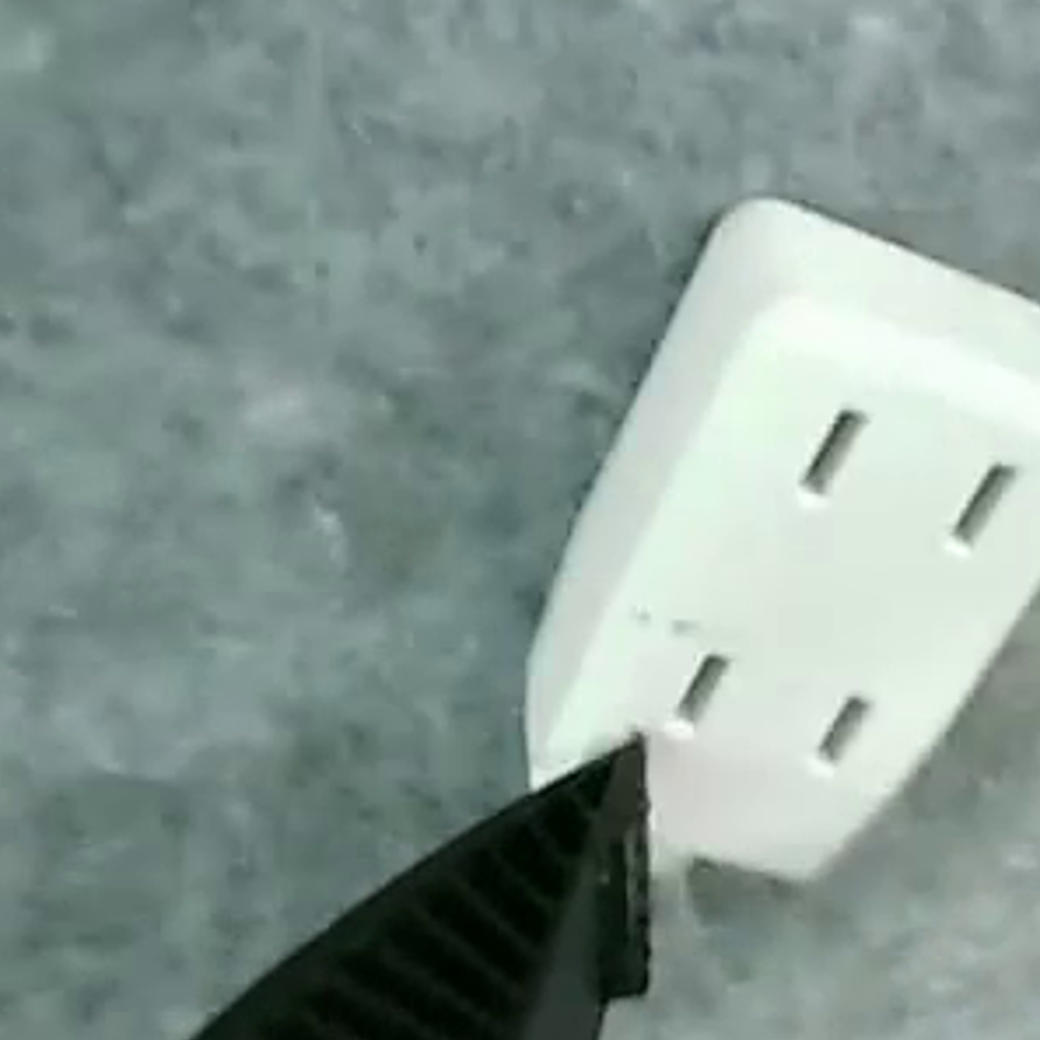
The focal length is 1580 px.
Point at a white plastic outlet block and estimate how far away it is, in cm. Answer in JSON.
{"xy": [828, 530], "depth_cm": 10.8}
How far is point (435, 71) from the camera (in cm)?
10.7
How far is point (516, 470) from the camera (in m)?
0.125
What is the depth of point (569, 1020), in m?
0.110
